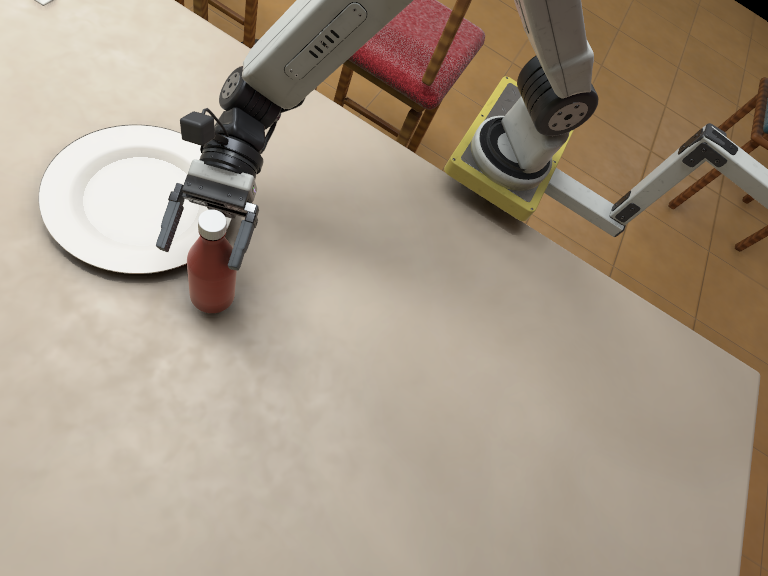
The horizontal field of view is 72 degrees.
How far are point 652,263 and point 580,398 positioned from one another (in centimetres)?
180.5

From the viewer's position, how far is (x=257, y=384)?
654 millimetres

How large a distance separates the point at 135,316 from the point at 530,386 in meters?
0.546

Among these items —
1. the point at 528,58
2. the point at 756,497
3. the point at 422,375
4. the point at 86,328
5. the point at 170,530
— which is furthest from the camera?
the point at 528,58

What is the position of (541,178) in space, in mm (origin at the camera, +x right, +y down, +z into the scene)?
(250, -174, 830)

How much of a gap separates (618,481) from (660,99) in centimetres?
281.5

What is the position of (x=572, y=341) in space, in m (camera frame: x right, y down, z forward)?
(0.296, 0.084, 0.822)

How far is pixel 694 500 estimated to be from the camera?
75.9cm

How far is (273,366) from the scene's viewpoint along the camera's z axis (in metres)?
0.670

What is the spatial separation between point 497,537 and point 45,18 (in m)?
0.997

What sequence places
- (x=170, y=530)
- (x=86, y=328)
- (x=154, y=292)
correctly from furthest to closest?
(x=154, y=292) → (x=86, y=328) → (x=170, y=530)

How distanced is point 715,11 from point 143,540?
14.709 feet

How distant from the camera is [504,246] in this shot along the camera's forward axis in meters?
0.868

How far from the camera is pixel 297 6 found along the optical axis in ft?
1.758

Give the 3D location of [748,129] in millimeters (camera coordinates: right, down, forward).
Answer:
(2112, -918, 3033)

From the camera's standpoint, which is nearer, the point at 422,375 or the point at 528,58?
the point at 422,375

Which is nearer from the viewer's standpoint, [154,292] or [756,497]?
[154,292]

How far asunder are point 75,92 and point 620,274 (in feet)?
6.846

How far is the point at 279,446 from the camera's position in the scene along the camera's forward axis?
0.630 m

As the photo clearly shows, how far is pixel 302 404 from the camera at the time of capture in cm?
65.9

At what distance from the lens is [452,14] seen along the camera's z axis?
1.134m

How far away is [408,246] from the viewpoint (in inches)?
31.98

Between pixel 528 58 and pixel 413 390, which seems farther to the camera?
pixel 528 58
